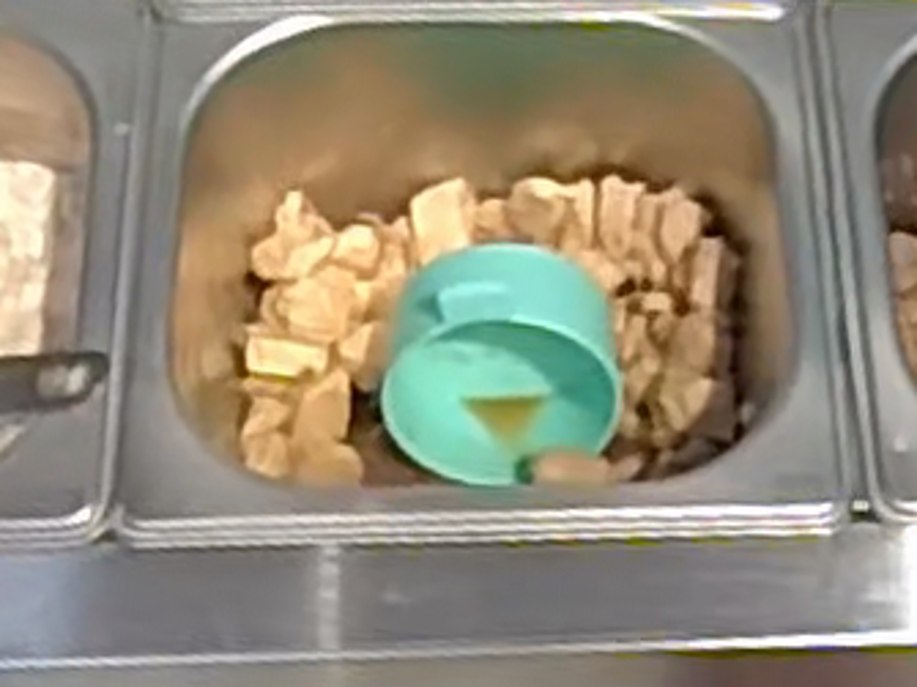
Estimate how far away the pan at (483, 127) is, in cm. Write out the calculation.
Edges: (130, 298), (828, 298)
Physical size ≈ 18.8 cm
Size in the image = 828 − 130 = 698 px
Focal length ≈ 1900 px
Depth = focal length × physical size / size in the image = 1900 × 18.8 / 698 = 51.2 cm
